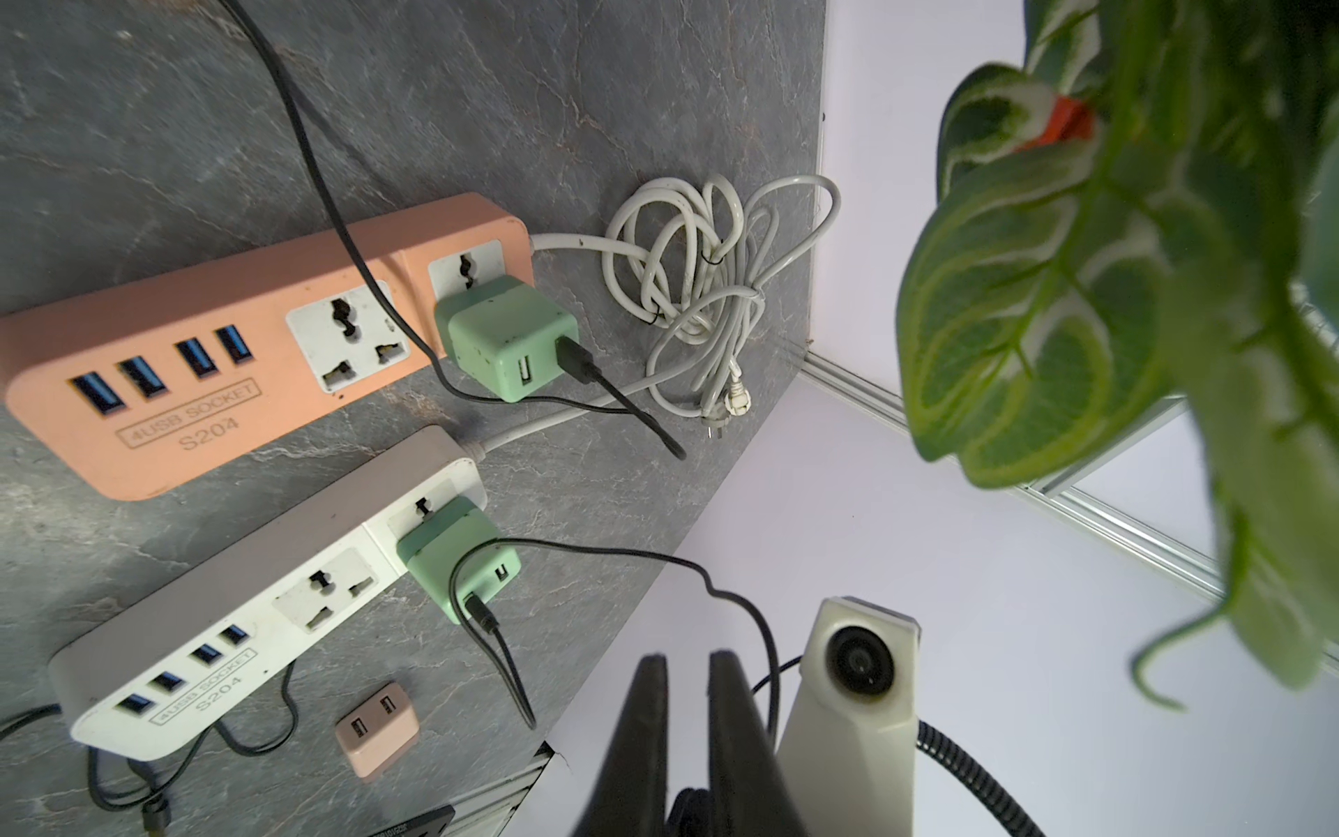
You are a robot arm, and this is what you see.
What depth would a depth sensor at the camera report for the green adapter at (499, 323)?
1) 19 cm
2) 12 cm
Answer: 1)
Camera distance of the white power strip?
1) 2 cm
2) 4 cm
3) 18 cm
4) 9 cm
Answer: 3)
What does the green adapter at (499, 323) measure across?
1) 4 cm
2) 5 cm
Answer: 2)
